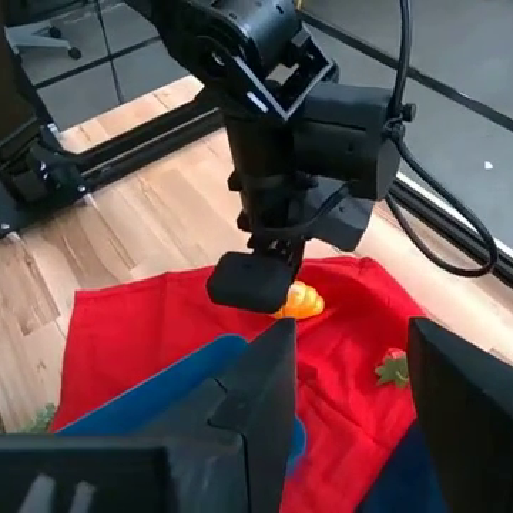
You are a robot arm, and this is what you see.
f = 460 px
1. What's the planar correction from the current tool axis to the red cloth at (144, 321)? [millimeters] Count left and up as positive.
[+199, -189]
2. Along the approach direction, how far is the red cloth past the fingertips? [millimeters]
356
